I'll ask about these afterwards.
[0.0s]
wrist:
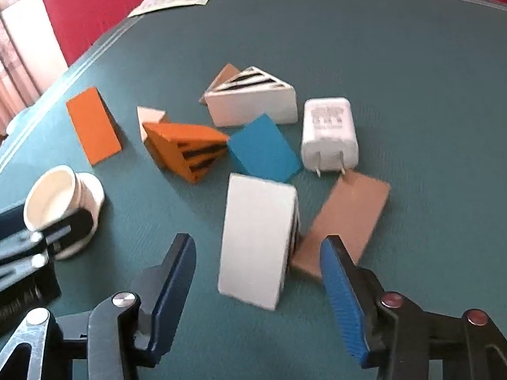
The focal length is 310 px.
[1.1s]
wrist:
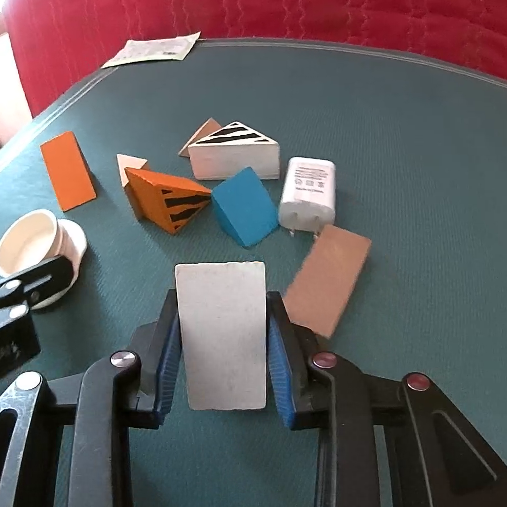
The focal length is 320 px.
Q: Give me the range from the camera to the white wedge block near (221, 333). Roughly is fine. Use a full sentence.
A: The distance from the camera to the white wedge block near (221, 333) comes out to 10cm.
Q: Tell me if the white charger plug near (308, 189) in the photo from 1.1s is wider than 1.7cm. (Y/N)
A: Y.
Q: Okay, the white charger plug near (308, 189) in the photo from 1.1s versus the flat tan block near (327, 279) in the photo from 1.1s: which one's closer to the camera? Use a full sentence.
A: Of the white charger plug near (308, 189) in the photo from 1.1s and the flat tan block near (327, 279) in the photo from 1.1s, the shallower in depth is the flat tan block.
